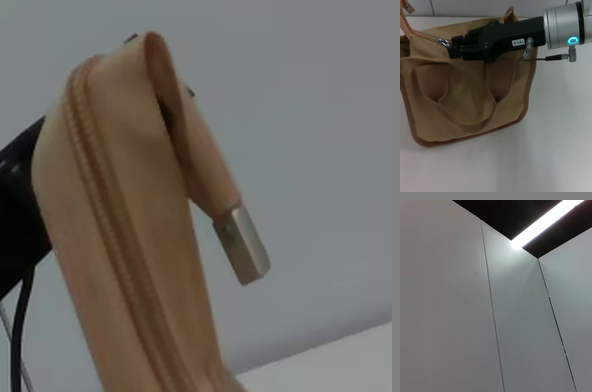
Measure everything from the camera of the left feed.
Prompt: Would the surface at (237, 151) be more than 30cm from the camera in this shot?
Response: Yep

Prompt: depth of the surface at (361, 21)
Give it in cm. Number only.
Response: 70.2

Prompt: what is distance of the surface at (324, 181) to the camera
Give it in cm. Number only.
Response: 73.1

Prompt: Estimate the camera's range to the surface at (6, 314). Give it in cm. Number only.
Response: 71.3

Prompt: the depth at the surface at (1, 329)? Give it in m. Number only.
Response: 0.722

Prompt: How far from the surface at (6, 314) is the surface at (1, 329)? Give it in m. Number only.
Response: 0.016

